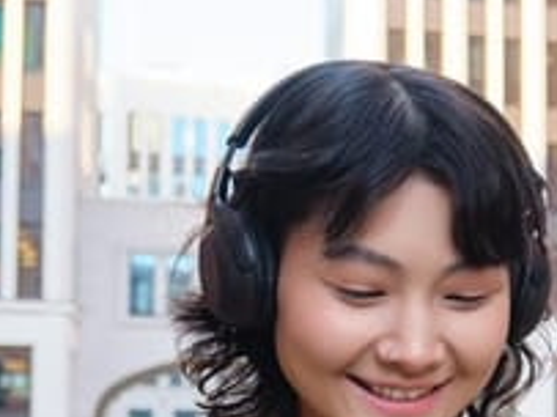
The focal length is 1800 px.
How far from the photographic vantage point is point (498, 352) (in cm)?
203

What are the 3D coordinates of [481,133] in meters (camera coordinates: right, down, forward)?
(0.22, -0.08, 1.97)

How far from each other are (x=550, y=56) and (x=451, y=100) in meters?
51.5

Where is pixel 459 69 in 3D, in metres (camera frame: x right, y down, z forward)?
(5.16, -3.94, 51.22)

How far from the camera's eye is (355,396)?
1.97m

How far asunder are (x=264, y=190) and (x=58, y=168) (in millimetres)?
46332

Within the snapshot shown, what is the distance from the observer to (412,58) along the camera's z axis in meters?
51.7

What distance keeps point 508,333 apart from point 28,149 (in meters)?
46.7

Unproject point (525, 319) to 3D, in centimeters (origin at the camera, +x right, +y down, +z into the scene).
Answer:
(30, 13, 214)

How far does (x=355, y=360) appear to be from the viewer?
1950mm

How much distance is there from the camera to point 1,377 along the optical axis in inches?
1858

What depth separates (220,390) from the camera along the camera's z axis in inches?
85.9

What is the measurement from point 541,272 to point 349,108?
1.12 feet

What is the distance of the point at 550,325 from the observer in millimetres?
2399

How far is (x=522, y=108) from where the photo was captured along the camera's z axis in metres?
52.1

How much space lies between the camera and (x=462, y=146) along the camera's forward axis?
195cm
